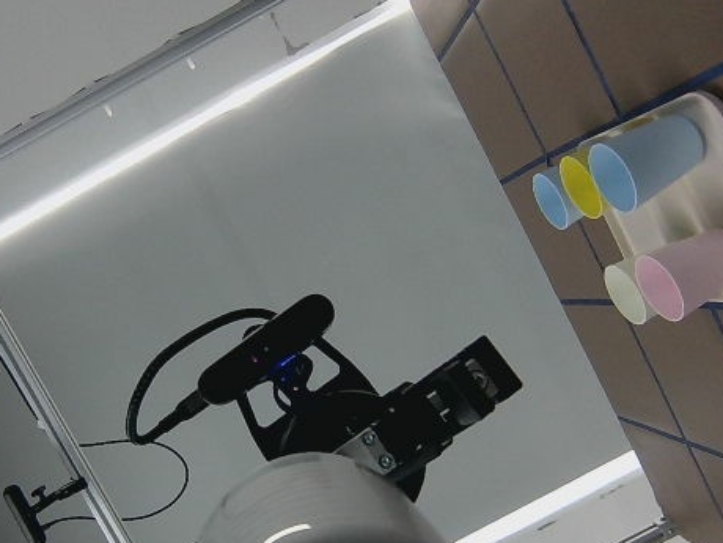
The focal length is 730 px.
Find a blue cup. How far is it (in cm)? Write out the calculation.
Pixel: (635, 164)
Edges: (634, 129), (663, 188)
Apparent span = sqrt((663 - 634)**2 + (188 - 129)**2) = 66 px
Physical span ~ 6.4 cm
Distance = focal length * physical span / apparent span = 730 * 6.4 / 66 = 70.8 cm
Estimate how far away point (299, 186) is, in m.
2.57
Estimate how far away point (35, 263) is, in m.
2.61
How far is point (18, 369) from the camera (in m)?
1.34
